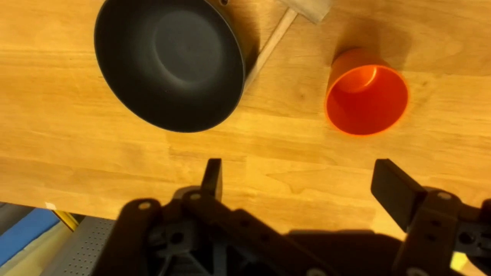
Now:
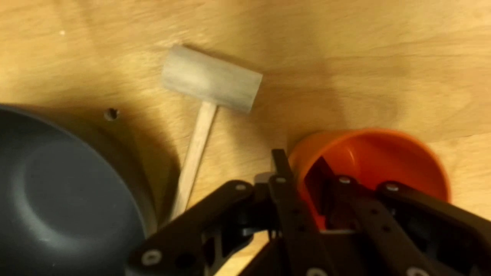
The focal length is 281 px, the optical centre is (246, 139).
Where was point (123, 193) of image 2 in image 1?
[218, 57]
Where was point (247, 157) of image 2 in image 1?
[304, 53]
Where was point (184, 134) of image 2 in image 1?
[268, 27]
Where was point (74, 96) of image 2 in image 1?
out of view
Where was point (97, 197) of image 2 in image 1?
[200, 56]
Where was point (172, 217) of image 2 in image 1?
[245, 80]
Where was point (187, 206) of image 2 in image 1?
[257, 75]
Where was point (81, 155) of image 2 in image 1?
[197, 25]
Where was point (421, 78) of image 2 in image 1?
[435, 27]
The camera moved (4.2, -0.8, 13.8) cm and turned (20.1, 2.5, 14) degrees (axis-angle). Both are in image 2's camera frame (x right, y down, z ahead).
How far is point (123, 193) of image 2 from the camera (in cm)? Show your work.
In image 1: (218, 57)
Lens distortion: small
Without the rotation = (218, 57) rotated by (-20.1, -2.5, -14) degrees = (200, 167)
Disparity in x = 200 − 123 = 77 px
Pixels from centre = 200 − 246 = -46 px
Depth = (focal length × move right − pixels from centre × move ahead) / disparity = (281 × 4.2 − (-46) × 13.8) / 77 = (1180.2 − (-634.8)) / 77 = 1815 / 77 = 23.6 cm
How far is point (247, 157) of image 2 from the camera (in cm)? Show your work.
In image 1: (304, 53)
Lens distortion: small
Without the rotation = (304, 53) rotated by (-20.1, -2.5, -14) degrees = (279, 144)
Disparity in x = 279 − 247 = 32 px
Pixels from centre = 279 − 246 = 33 px
Depth = (focal length × move right − pixels from centre × move ahead) / disparity = (281 × 4.2 − 33 × 13.8) / 32 = (1180.2 − 455.4) / 32 = 724.8 / 32 = 22.6 cm
